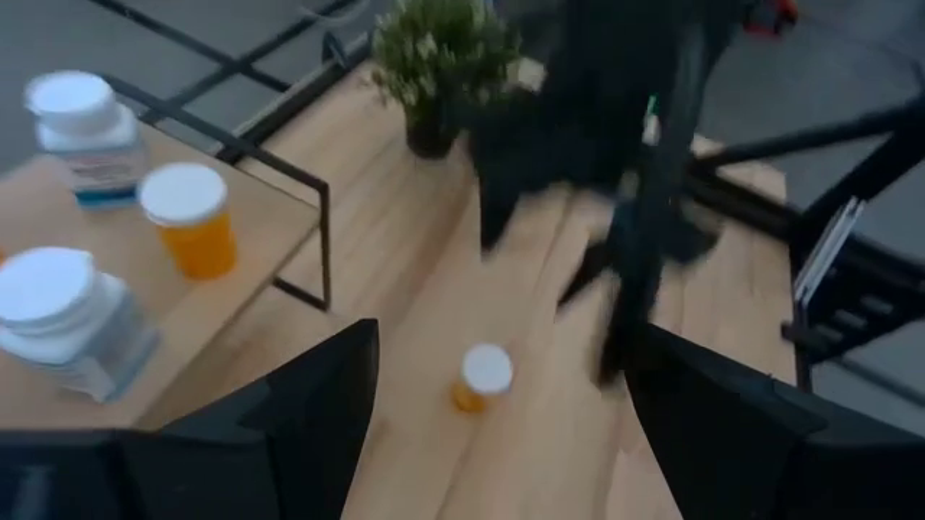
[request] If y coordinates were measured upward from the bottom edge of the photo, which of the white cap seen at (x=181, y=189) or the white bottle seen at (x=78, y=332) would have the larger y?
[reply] The white cap
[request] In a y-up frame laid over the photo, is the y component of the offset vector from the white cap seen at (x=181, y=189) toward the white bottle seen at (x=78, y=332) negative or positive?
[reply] Negative
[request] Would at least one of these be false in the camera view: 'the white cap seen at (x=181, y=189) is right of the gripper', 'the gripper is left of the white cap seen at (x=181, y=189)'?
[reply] Yes
